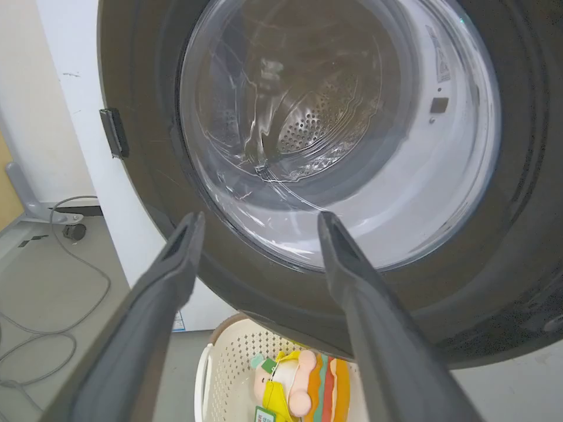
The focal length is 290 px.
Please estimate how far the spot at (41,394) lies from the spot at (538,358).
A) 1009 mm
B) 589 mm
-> A
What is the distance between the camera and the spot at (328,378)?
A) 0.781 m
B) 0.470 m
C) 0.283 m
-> B
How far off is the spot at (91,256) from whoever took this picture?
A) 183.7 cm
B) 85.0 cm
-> B
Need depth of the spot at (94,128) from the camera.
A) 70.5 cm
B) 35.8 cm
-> B
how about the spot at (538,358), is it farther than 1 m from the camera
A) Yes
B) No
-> B
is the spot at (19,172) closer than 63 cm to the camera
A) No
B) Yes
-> A
